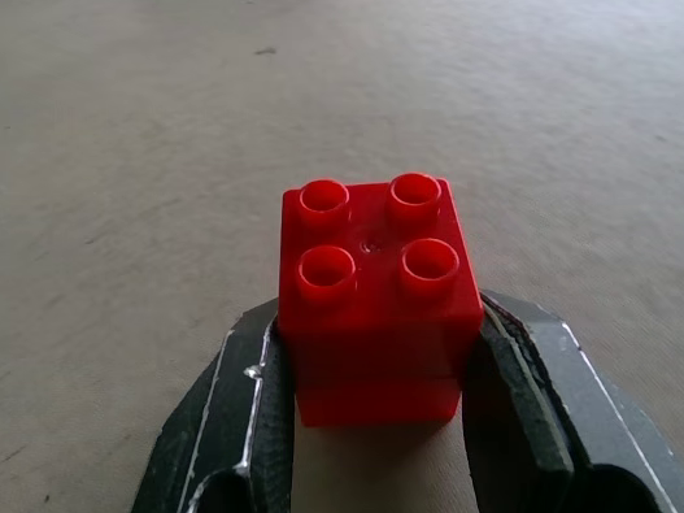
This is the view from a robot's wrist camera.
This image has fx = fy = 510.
Operator: Tell me the distance between the point at x=201, y=256 and the point at x=160, y=86. Answer in cm. Number only.
Robot: 9.7
Operator: Tell me the distance between the point at x=68, y=220 and the point at x=139, y=366. Answer in cm. Number only.
Robot: 6.3
Operator: Tell me the distance between the point at x=342, y=64 and the point at x=579, y=183. Answer in cm. Number only.
Robot: 9.9
Operator: Seen from the camera, which is farther off, the point at x=579, y=183 or the point at x=342, y=64?
Robot: point at x=342, y=64
